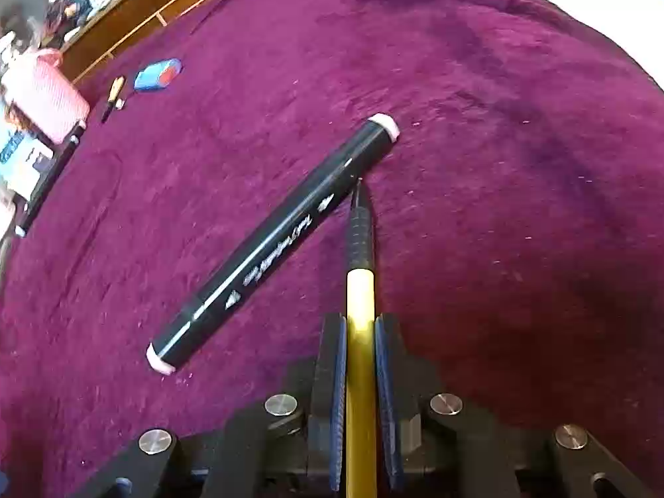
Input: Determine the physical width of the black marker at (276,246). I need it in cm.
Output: 1.7 centimetres
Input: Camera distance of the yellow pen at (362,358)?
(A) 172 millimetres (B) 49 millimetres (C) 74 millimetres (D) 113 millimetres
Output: D
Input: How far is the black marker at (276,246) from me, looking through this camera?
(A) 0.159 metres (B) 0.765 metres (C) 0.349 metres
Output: A
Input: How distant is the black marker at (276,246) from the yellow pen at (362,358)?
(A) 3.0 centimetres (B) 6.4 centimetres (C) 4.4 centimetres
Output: B
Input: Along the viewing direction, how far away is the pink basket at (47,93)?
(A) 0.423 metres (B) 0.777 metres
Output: A
